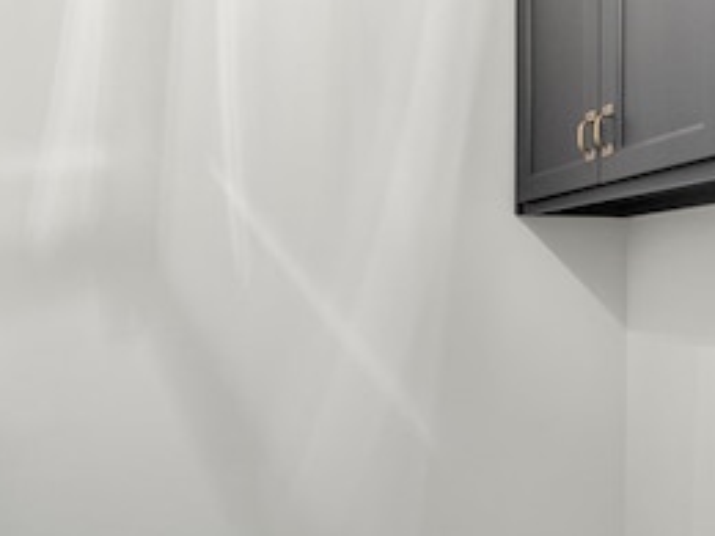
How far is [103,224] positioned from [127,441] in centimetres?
52

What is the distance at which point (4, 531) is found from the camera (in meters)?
1.83

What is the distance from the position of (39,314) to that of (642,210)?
1463mm

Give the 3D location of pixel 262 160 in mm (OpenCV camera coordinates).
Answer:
(-240, -262, 2000)

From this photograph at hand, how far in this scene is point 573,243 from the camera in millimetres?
2198

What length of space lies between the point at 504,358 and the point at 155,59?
1144 mm

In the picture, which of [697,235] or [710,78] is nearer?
[710,78]

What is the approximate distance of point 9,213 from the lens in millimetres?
1845

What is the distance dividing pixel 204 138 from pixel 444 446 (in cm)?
97

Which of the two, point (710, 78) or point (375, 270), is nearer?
point (710, 78)

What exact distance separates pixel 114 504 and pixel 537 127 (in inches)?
53.7

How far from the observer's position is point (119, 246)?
191 centimetres

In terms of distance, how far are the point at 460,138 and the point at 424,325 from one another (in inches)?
18.9

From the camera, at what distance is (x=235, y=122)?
198 cm

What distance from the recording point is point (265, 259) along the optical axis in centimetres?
199

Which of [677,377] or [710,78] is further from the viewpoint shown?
[677,377]

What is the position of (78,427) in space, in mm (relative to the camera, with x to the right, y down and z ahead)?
(-668, 380, 1883)

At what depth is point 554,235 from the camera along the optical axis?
2187 mm

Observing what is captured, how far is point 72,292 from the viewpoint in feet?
6.17

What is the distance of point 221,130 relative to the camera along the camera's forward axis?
197 cm

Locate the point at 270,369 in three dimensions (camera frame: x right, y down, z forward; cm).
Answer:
(-22, 25, 200)
